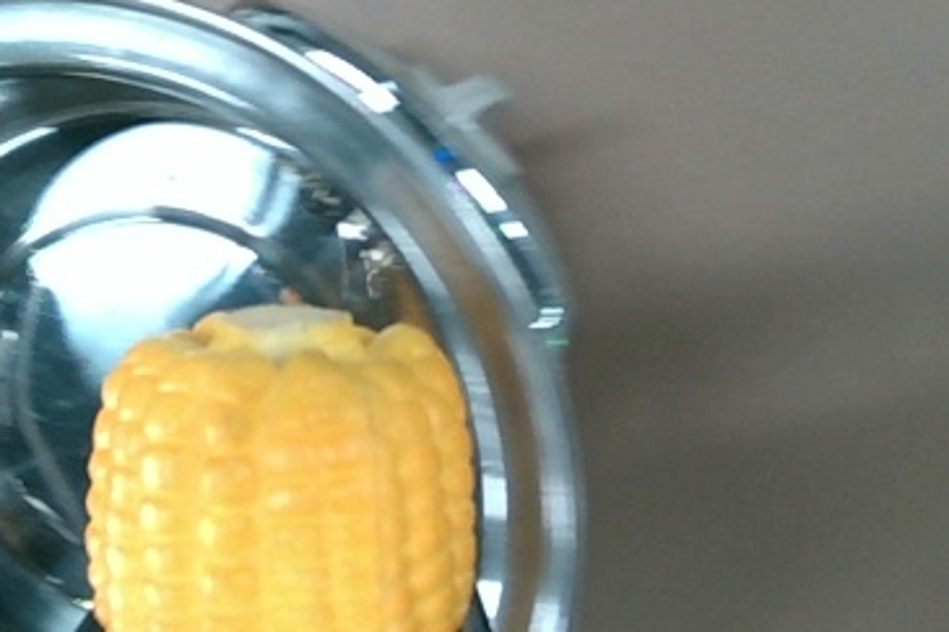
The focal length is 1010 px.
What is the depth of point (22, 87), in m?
0.234
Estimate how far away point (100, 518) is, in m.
0.125
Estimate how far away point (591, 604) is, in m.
0.351
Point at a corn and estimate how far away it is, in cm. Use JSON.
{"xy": [284, 508], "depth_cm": 11.6}
